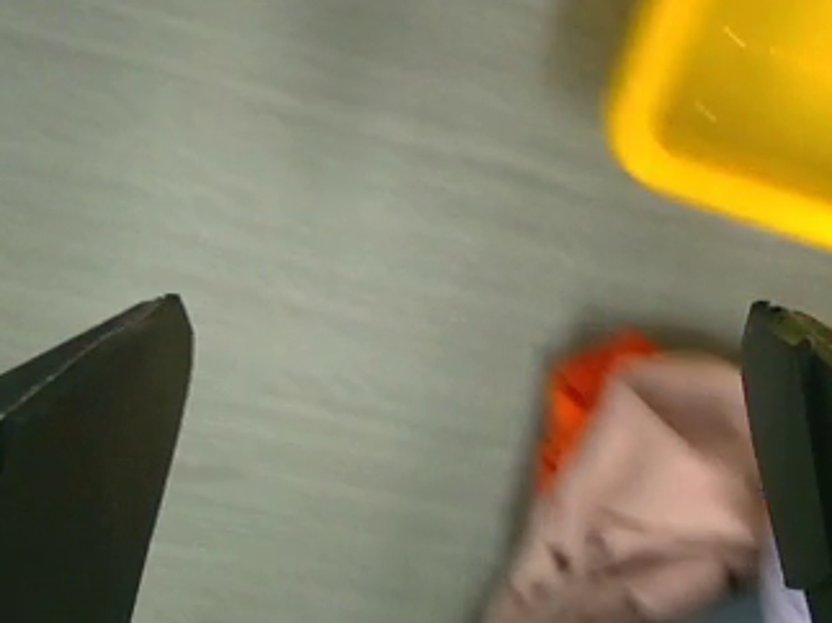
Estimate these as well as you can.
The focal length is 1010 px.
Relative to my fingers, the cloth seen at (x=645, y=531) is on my right.
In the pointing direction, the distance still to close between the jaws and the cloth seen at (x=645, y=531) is 2 in.
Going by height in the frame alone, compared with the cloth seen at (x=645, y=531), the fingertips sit higher.
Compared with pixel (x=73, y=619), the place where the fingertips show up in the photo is higher.
